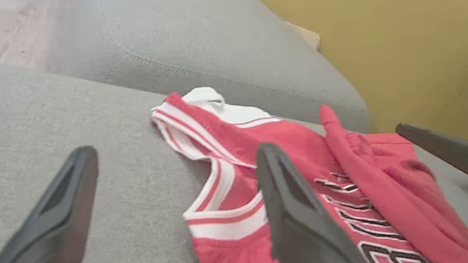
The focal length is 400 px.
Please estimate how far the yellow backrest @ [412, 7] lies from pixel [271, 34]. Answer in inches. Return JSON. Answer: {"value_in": 11.1}
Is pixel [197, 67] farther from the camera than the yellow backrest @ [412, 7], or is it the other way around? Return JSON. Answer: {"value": "yellow backrest @ [412, 7]"}
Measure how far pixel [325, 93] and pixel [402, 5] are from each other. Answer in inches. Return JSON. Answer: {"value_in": 11.2}
